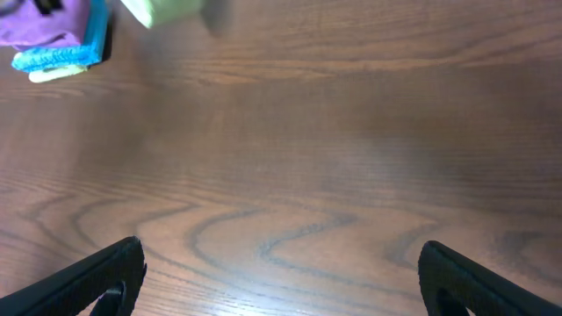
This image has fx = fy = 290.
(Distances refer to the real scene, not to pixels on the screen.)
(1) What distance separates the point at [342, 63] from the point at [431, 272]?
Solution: 32.6 cm
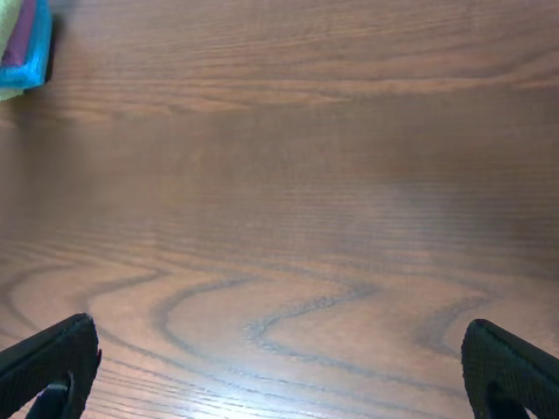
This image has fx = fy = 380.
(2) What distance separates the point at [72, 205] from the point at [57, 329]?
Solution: 40.1 cm
